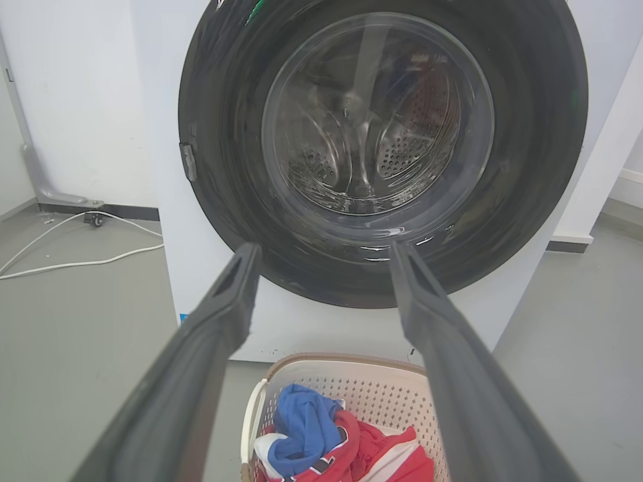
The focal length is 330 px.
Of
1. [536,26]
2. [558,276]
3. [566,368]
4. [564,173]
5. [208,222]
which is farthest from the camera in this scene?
[558,276]

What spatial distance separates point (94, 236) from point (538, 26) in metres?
1.23

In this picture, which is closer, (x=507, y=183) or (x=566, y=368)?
(x=507, y=183)

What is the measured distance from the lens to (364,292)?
0.50 metres

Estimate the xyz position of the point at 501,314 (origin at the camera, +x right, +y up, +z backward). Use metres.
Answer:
(0.324, -0.134, -0.582)

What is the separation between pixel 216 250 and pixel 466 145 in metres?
0.40

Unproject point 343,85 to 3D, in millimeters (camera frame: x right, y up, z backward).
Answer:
(29, 206, -426)

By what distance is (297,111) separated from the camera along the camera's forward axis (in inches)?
17.55

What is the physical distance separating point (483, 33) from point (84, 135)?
3.761 ft

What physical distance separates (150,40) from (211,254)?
298 millimetres

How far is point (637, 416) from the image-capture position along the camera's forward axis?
0.63 m

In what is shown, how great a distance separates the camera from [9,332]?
0.72 metres

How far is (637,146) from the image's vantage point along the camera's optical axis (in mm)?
1306

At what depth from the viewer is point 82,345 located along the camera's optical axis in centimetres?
70.3

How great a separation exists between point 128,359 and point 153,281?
259 mm

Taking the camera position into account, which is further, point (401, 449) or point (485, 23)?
point (401, 449)

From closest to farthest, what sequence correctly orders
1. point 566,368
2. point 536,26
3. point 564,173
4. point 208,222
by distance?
point 536,26
point 564,173
point 208,222
point 566,368

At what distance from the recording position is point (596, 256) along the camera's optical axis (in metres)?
1.17

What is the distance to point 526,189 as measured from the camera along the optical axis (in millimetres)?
413

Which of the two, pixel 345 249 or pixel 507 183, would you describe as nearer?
pixel 507 183

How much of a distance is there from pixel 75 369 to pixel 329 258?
0.57 m

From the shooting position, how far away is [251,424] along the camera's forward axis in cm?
42.8

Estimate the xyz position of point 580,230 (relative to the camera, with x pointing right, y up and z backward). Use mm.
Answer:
(947, 37, -1150)
